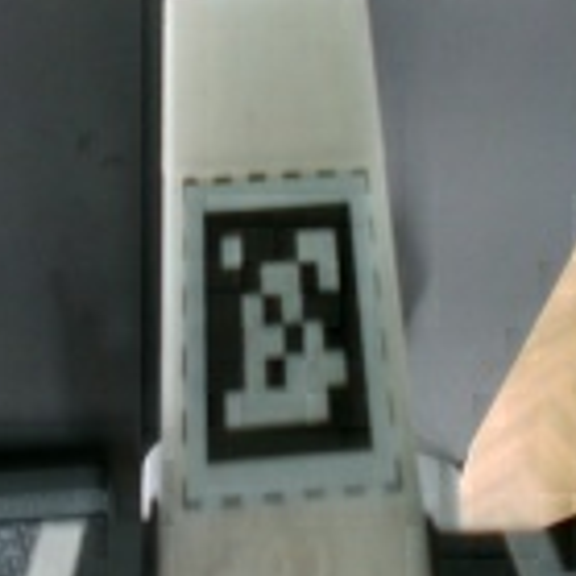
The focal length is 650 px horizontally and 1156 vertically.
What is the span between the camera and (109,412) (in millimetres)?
412

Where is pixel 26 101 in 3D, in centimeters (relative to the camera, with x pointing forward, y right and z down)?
(26.5, -10.9, -4.4)

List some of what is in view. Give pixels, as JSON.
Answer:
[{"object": "leg", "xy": [283, 221]}]

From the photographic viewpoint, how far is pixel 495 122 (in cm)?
31.1

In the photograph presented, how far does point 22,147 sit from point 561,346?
190.4cm

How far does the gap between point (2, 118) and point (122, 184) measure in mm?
55

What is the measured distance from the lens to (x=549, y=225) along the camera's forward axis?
36.2cm

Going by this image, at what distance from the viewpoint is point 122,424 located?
0.422 meters

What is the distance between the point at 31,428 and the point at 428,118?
0.268 m

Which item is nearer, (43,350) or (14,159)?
(14,159)

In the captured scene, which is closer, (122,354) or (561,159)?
(561,159)

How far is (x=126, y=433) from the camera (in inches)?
16.90

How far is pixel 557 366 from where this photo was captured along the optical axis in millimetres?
2003

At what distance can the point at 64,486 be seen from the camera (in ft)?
1.400

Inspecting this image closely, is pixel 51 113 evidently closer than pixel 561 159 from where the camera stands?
Yes

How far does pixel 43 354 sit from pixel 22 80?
131mm

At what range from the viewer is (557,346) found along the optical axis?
195.0 cm

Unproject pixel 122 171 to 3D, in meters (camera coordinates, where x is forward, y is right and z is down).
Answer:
(0.296, -0.076, -0.030)
